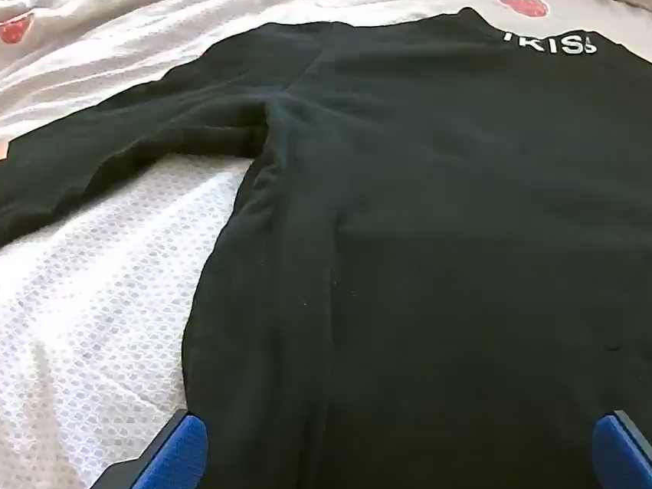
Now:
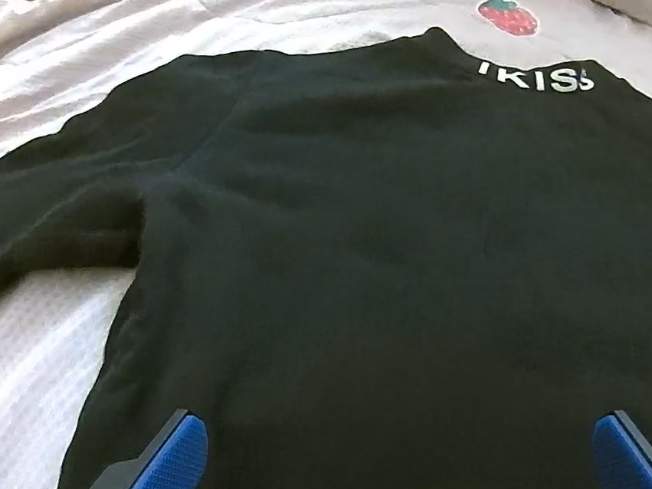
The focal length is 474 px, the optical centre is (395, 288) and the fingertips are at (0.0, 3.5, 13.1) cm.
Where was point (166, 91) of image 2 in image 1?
[259, 45]
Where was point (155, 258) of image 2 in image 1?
[279, 138]
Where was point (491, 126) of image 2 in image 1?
[517, 77]
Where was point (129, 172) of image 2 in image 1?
[243, 92]
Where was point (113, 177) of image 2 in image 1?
[229, 95]
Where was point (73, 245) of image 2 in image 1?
[201, 135]
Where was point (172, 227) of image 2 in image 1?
[289, 122]
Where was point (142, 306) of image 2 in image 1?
[263, 187]
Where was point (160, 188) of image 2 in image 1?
[274, 99]
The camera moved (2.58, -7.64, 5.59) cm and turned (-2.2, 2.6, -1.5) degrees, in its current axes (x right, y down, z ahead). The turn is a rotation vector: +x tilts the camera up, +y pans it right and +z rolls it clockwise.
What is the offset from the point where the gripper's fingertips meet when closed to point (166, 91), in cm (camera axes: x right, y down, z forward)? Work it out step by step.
Same point in image 1: (259, 45)
Lens distortion: too large to triangulate
Depth by eye ~ 23.3 cm
Right of the camera ~ -13.2 cm
Down from the camera ~ -11.4 cm
Offset = (right, down, depth) - fingertips = (-13.2, -11.4, 23.3) - (0.0, 3.5, 13.1) = (-13.2, -14.9, 10.2) cm
Would the fingertips close on that exact spot? no
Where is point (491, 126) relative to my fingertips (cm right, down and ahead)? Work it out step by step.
Same point in image 1: (517, 77)
Lens distortion: too large to triangulate
Depth by eye ~ 26.6 cm
Right of the camera ~ 5.7 cm
Down from the camera ~ -9.6 cm
Offset = (right, down, depth) - fingertips = (5.7, -9.6, 26.6) - (0.0, 3.5, 13.1) = (5.7, -13.1, 13.5) cm
Would the fingertips close on that exact spot? no
